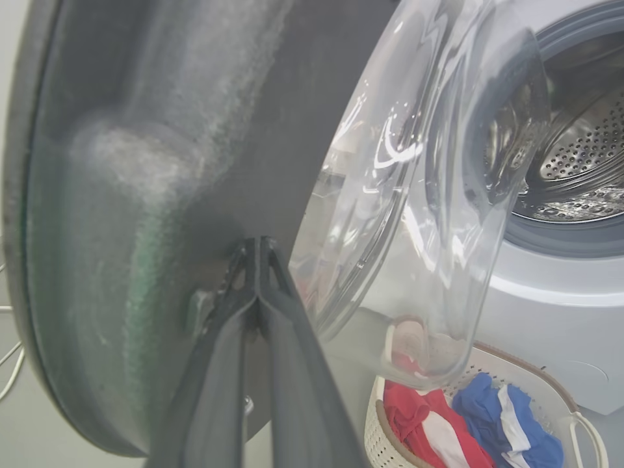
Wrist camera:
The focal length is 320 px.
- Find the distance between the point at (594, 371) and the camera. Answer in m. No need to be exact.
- It's 0.60 metres away.
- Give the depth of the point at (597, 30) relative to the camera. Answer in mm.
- That's 369 millimetres.
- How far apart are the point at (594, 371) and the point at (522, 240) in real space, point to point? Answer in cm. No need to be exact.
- I get 29 centimetres.
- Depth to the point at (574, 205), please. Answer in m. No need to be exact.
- 0.50 metres from the camera.
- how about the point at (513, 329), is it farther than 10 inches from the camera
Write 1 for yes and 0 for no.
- 1
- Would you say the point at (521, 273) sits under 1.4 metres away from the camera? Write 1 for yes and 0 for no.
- 1
